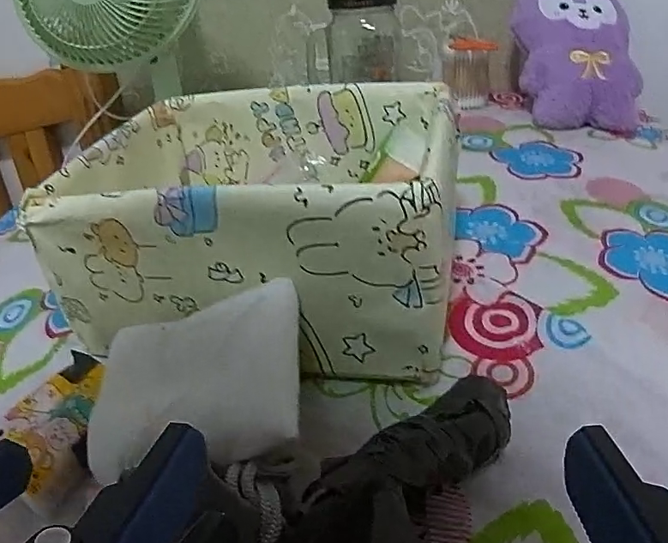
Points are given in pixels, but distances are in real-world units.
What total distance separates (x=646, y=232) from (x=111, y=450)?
34.2 centimetres

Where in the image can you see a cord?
[261, 501]

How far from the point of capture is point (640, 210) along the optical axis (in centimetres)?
34.3

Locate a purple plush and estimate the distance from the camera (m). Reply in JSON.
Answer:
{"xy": [579, 55], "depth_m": 0.467}

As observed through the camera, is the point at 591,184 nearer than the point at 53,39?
Yes

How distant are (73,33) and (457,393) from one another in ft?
1.613

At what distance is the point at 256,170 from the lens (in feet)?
1.129

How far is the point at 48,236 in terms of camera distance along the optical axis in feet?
0.715

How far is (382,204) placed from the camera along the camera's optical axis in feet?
0.595

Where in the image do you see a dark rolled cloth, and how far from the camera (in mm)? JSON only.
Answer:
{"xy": [399, 501], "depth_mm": 137}

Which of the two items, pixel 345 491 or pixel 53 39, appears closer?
pixel 345 491

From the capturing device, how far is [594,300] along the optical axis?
0.866 feet

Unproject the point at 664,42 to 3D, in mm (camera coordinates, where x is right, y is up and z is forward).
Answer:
(421, 306, 544)

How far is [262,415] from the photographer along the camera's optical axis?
166mm

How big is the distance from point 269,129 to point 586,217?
0.225 m

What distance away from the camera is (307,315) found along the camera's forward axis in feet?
0.715

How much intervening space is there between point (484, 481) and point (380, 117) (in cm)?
21.6

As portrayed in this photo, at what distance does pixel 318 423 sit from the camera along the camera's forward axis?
0.724 feet

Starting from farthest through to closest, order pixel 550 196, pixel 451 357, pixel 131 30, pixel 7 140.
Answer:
pixel 7 140, pixel 131 30, pixel 550 196, pixel 451 357

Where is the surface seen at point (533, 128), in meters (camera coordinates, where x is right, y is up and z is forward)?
(0.202, 0.149, 0.502)

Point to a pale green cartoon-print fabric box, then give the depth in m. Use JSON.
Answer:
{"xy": [253, 235], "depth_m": 0.200}
